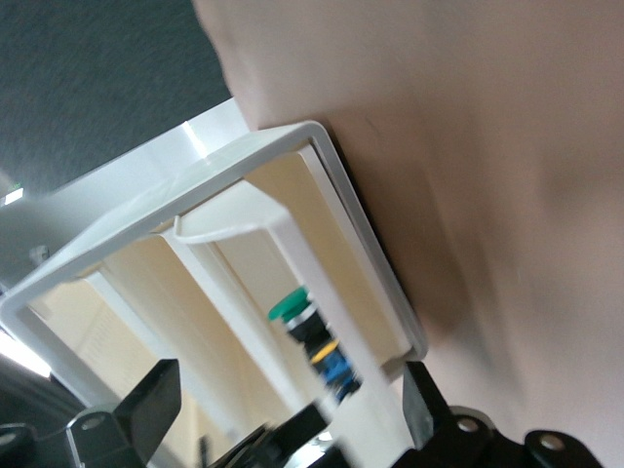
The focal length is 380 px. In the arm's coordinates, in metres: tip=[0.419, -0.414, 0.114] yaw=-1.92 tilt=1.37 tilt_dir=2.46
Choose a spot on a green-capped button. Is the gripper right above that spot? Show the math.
Green-capped button: at (293, 304)
Where the gripper would land: (501, 237)
Gap right in the image ~ -0.040 m
Gap up in the image ~ -0.090 m
Image right, in the arm's axes = (cos(yaw), sin(yaw)) = (cos(-1.92), sin(-1.92)) = (-0.342, -0.940)
Image up, in the arm's axes = (-sin(yaw), cos(yaw)) = (0.940, -0.342)
Move = gap right * image right + gap up * image up = -0.040 * (-0.342, -0.940) + (-0.090) * (0.940, -0.342) = (-0.071, 0.068) m
Target = tip + move = (0.419, -0.414) + (-0.071, 0.068) = (0.348, -0.346) m
Length of the move = sqrt((-0.071)**2 + 0.068**2) = 0.098 m
Lined up (within 0.02 m)? 0.098 >= 0.02, so no
